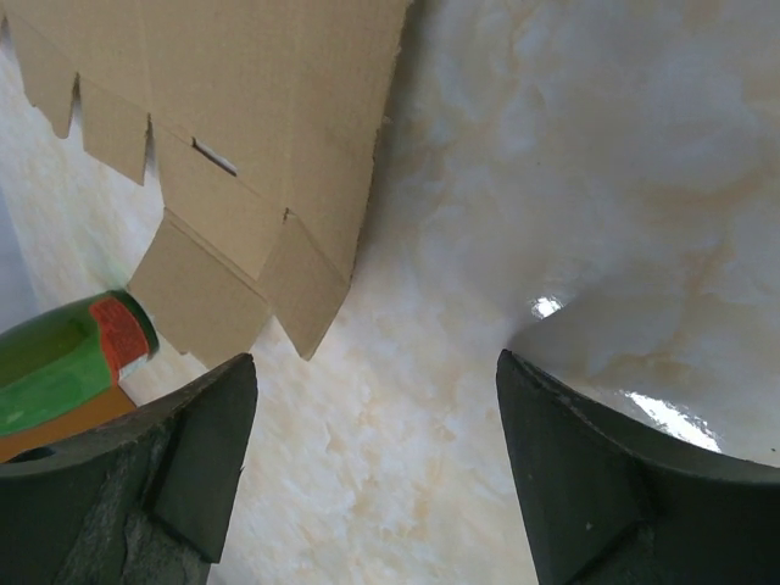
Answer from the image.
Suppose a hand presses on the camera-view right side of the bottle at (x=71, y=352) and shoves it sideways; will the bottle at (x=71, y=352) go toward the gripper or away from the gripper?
away from the gripper
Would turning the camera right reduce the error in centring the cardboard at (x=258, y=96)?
no
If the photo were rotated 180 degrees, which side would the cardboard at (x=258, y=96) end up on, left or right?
right
